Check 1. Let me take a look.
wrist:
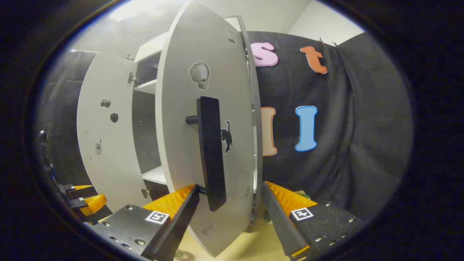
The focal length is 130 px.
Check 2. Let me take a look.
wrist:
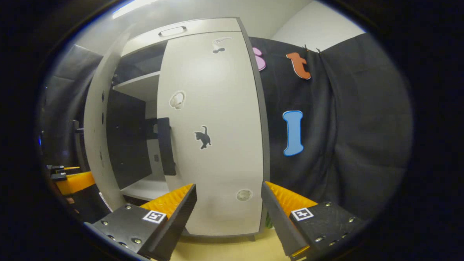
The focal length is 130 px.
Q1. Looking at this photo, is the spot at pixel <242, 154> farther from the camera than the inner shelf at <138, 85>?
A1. No

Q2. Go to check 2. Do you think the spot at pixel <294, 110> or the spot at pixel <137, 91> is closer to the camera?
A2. The spot at pixel <137, 91>

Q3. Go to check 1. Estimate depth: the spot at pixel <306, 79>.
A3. About 58.4cm

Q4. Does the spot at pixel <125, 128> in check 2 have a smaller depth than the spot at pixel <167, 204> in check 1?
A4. No

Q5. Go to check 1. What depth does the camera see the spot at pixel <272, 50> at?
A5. About 58.3cm

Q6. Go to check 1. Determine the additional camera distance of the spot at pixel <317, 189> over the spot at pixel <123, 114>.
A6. About 31.5cm

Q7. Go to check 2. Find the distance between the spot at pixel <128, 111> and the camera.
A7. About 39.6cm

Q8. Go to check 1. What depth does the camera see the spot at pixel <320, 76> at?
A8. About 56.4cm

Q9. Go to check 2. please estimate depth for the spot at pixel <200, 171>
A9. About 27.6cm

